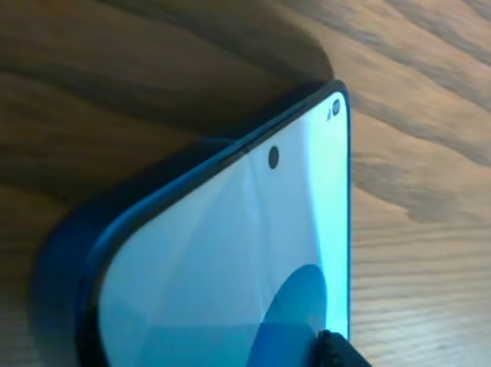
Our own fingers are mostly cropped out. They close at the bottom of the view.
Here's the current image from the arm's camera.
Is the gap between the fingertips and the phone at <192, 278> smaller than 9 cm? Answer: Yes
